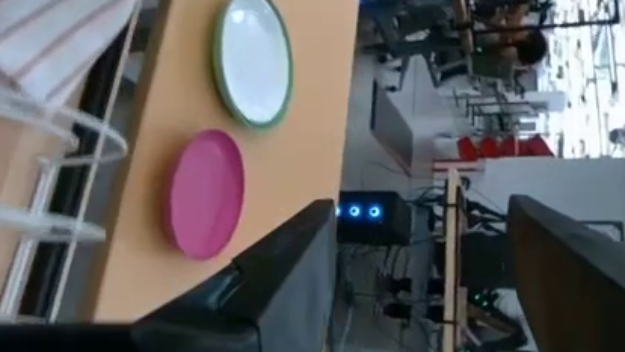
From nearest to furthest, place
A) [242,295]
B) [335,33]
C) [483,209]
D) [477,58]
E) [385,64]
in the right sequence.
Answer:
[242,295] < [335,33] < [483,209] < [477,58] < [385,64]

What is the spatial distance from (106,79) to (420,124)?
4.057m

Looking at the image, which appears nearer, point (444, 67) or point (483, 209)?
point (483, 209)

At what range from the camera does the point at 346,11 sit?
1322mm

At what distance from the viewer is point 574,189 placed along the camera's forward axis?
4006mm

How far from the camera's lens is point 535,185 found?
413.9 centimetres

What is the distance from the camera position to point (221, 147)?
29.85 inches

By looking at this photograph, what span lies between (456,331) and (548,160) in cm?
228.8

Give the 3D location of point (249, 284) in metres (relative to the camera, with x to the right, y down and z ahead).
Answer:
(-0.008, 0.014, 0.069)

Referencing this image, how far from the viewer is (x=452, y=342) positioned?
8.370 feet

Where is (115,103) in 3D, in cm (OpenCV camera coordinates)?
(-23.1, -8.7, 60.6)

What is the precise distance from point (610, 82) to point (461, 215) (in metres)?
2.262

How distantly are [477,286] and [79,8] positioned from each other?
254.5 centimetres

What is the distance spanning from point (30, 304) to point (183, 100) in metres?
0.316

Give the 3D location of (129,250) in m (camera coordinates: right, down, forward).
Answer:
(-0.220, 0.088, 0.634)

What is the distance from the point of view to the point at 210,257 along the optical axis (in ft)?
2.381

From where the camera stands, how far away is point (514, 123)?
4.269 meters

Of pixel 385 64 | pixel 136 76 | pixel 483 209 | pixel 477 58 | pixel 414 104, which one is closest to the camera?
pixel 136 76

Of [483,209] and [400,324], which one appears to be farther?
[400,324]

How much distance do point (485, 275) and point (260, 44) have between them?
7.212 feet

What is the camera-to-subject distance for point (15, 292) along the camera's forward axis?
0.512 m

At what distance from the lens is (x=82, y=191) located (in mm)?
569

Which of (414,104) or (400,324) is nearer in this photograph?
(400,324)
